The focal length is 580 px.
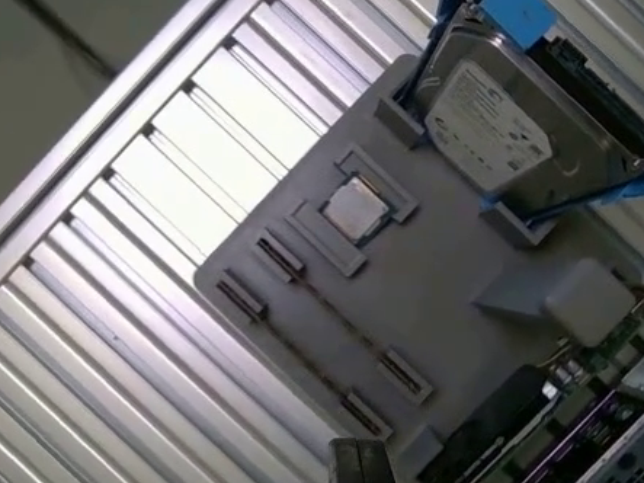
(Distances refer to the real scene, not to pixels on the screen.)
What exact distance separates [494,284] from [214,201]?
18.7 centimetres

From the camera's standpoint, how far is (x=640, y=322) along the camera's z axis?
11.43 inches

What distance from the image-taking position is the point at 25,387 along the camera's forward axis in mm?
371

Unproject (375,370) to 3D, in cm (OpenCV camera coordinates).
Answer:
(3.4, 8.3, 36.5)

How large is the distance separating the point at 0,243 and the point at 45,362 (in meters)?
0.085

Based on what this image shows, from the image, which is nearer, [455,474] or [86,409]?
[455,474]

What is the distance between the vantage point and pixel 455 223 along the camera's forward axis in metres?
0.371

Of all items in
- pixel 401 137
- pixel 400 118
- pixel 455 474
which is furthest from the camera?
pixel 401 137

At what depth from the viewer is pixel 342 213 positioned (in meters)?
0.365

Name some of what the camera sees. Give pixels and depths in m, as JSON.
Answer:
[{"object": "grey holder", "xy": [461, 287], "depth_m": 0.369}, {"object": "slatted table", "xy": [127, 345], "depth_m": 0.373}, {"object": "ram", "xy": [332, 320], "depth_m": 0.366}, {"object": "hard drive", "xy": [512, 121], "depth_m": 0.270}, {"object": "small chip", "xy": [356, 210], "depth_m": 0.363}]

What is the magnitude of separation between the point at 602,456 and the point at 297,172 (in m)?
0.247

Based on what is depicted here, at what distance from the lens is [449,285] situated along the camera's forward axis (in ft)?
1.210

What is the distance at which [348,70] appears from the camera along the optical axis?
38.4cm

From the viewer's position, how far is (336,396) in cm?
36.2

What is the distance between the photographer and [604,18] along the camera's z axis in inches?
15.21

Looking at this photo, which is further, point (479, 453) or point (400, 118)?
point (400, 118)

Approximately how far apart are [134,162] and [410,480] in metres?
0.273

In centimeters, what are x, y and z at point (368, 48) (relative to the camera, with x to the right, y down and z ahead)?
(3.0, -12.6, 38.5)
